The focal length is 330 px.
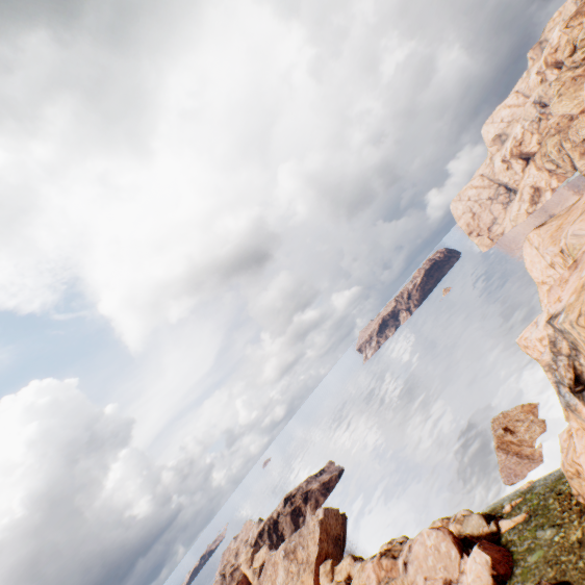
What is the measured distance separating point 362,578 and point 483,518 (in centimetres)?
1638

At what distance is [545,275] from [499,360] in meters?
36.8

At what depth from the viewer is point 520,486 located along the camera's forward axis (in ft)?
149

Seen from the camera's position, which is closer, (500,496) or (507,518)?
(507,518)

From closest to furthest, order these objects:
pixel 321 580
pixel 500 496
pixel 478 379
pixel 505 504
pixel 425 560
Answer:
pixel 425 560 → pixel 505 504 → pixel 500 496 → pixel 321 580 → pixel 478 379

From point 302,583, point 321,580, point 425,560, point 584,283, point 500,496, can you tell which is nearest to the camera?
point 584,283

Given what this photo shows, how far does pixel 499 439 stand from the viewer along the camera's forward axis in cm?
5299

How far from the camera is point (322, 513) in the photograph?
77608mm

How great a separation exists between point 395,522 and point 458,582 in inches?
1313

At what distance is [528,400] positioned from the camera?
57.2 meters

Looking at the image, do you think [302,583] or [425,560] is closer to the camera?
[425,560]

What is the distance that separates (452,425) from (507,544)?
37.6 meters

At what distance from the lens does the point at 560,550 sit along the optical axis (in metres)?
30.8

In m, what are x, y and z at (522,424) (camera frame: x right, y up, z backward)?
(34.68, -19.82, -52.95)

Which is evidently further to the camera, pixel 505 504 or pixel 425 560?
pixel 505 504

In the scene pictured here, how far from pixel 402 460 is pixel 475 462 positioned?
26736 millimetres

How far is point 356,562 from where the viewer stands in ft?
197

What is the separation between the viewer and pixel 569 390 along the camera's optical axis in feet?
61.1

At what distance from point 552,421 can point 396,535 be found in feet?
110

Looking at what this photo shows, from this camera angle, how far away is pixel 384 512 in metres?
71.0

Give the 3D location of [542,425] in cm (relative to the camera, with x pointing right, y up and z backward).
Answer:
(3562, -1880, -4998)

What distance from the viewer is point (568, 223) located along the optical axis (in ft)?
120

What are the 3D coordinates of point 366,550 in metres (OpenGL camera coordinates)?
(14.10, -49.41, -66.49)
